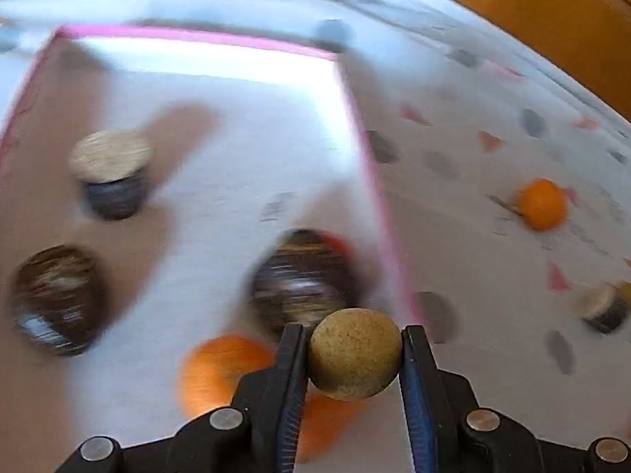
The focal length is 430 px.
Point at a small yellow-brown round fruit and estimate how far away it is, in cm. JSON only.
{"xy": [356, 344], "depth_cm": 10.3}
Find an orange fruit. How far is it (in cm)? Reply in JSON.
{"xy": [543, 205], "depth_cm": 29.1}
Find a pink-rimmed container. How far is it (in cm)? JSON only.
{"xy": [251, 126], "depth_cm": 24.2}
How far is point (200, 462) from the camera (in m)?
0.061
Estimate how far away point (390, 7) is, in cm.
41.8
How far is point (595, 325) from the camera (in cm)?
27.4
